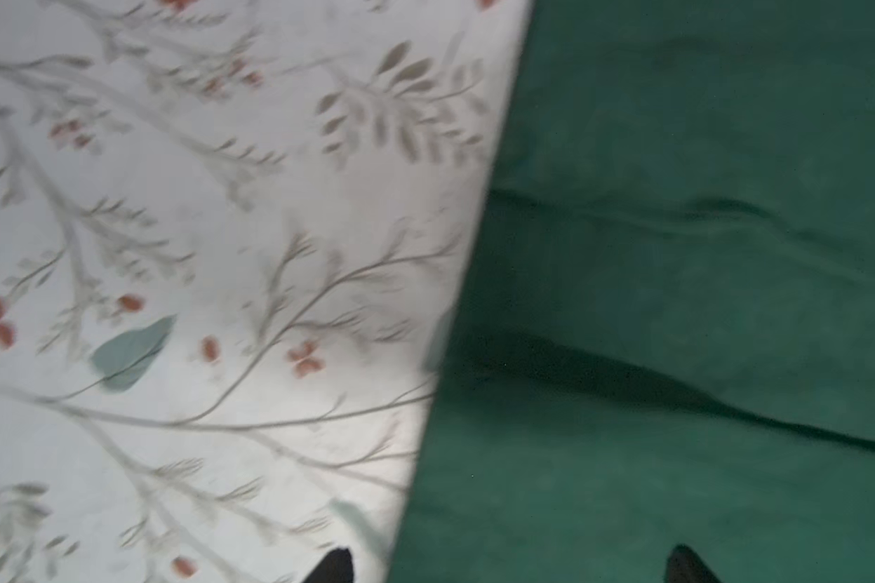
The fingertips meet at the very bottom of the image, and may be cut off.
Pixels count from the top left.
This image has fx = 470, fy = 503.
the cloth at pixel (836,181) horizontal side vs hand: right
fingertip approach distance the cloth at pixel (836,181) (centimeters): 9.8
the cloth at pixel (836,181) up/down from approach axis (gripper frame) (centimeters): 5.2 up
